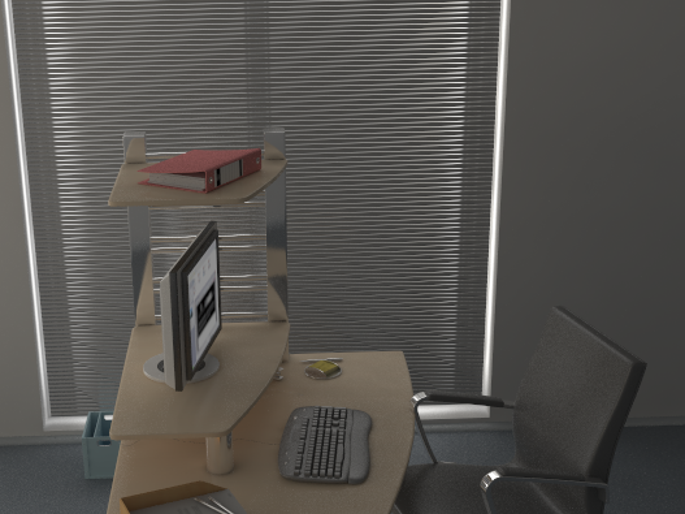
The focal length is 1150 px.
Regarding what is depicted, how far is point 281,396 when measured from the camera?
151 inches

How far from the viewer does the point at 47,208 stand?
481 centimetres

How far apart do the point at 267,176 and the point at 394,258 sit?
1453 mm

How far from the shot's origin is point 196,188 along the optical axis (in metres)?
3.49

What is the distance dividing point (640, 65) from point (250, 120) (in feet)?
5.22

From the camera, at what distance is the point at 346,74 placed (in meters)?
4.74

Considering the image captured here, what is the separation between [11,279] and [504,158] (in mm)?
2136

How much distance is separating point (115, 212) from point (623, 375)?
2.36 metres

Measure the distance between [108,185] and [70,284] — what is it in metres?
0.48

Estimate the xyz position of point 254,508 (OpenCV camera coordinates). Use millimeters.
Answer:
(-245, 695, 3161)

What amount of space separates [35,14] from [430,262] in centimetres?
194

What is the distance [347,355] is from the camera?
13.7 feet

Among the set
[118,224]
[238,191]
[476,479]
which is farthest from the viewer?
[118,224]

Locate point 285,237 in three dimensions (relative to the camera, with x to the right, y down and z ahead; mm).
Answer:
(-198, -67, 3968)

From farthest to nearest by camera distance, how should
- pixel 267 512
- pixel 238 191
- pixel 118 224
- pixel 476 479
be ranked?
pixel 118 224
pixel 476 479
pixel 238 191
pixel 267 512

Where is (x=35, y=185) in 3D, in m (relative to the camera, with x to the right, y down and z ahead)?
(-1.29, -0.30, 4.77)

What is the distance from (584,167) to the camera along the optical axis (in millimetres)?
4885

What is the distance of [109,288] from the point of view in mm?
4939

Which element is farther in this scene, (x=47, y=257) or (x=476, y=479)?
(x=47, y=257)

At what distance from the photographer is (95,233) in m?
4.86

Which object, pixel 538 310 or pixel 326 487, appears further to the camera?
pixel 538 310

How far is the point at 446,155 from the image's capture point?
4.89 metres
